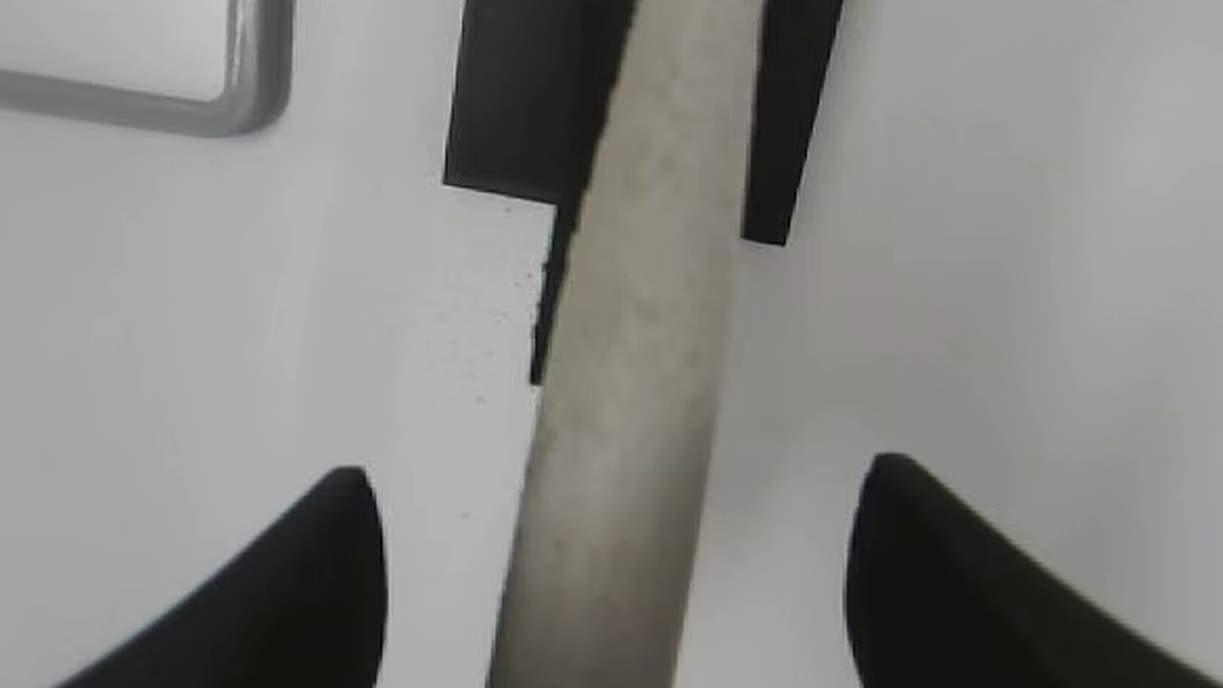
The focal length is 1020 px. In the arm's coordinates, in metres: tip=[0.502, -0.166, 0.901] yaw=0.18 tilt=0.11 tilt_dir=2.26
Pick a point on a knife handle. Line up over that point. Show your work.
Knife handle: pixel (628, 394)
Where the gripper would land: (621, 549)
Offset right in the picture ≈ 0.001 m
Offset up in the picture ≈ 0.029 m
Picture right, in the arm's axes = (cos(yaw), sin(yaw)) = (cos(0.18), sin(0.18)) = (0.984, 0.179)
Picture up, in the arm's axes = (-sin(yaw), cos(yaw)) = (-0.179, 0.984)
Move = offset right * picture right + offset up * picture up = 0.001 * (0.984, 0.179) + 0.029 * (-0.179, 0.984) = (-0.004, 0.029) m
Goal = tip + move = (0.502, -0.166) + (-0.004, 0.029) = (0.498, -0.137) m
Length of the move = sqrt((-0.004)^2 + 0.029^2) = 0.029 m
Lined up already (within 0.02 m)? 0.029 >= 0.02, so no
